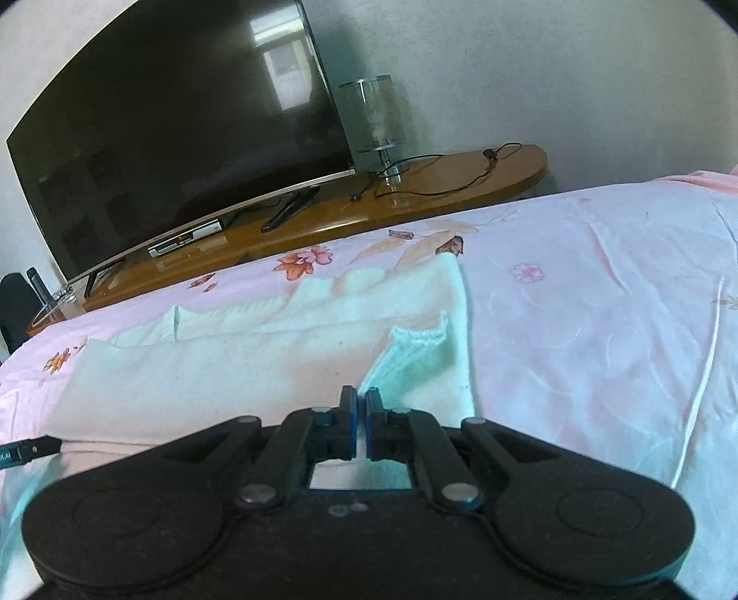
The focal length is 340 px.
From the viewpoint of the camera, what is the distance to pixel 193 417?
192mm

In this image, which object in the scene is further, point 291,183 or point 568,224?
point 291,183

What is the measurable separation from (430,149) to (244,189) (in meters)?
0.537

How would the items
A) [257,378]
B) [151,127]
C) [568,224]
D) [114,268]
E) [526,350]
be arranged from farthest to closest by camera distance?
[114,268]
[151,127]
[568,224]
[257,378]
[526,350]

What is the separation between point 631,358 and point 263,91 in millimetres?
814

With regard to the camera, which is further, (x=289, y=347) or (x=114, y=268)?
(x=114, y=268)

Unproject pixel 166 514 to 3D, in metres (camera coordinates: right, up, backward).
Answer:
(-0.034, -0.033, -0.045)

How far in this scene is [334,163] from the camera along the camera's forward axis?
2.419 ft

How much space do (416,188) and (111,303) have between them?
887mm

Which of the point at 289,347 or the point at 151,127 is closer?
the point at 289,347

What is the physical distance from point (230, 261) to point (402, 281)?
0.563 metres

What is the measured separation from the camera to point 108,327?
0.373m

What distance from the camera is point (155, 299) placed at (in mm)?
395

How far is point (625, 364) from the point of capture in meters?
0.149

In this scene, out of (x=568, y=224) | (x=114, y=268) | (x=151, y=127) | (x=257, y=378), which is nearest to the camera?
(x=257, y=378)

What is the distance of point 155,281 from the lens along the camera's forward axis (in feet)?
2.519

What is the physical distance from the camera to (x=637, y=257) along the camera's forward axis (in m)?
0.213

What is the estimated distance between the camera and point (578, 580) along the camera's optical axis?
0.031 meters

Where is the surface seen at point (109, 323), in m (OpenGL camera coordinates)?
(-0.357, -0.005, -0.386)

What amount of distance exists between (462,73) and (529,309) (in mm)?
899

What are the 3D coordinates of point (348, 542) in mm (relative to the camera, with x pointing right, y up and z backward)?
(-3, -35, -46)

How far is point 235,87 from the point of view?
24.47 inches

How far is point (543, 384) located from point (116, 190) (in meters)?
1.103
